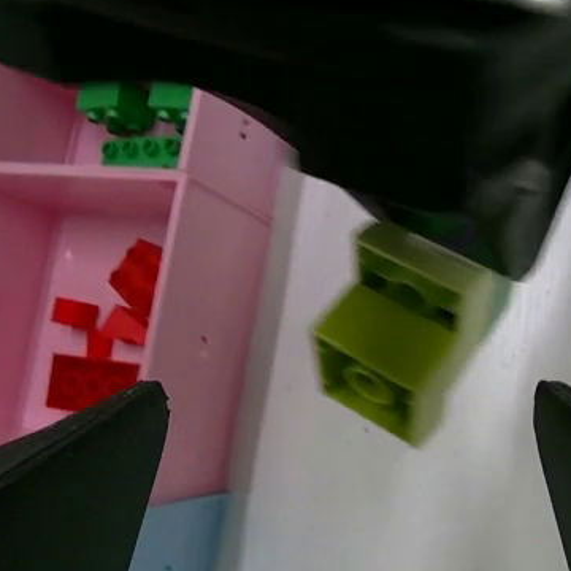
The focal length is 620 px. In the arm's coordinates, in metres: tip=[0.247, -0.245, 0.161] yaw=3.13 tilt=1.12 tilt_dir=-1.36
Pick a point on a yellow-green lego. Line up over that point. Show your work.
Yellow-green lego: at (394, 343)
Where the gripper would land: (366, 398)
Gap right in the image ≈ 0.011 m
Gap up in the image ≈ 0.012 m
Image right, in the arm's axes = (cos(yaw), sin(yaw)) = (cos(3.13), sin(3.13)) = (-1.000, 0.012)
Image up, in the arm's axes = (-sin(yaw), cos(yaw)) = (-0.012, -1.000)
Move = gap right × image right + gap up × image up = 0.011 × (-1.000, 0.012) + 0.012 × (-0.012, -1.000) = (-0.011, -0.012) m
New position = tip + move = (0.247, -0.245) + (-0.011, -0.012) = (0.236, -0.257) m
Distance to move = √((-0.011)² + (-0.012)²) = 0.016 m
Lined up to begin with (within 0.02 m)? 0.016 < 0.02, so yes
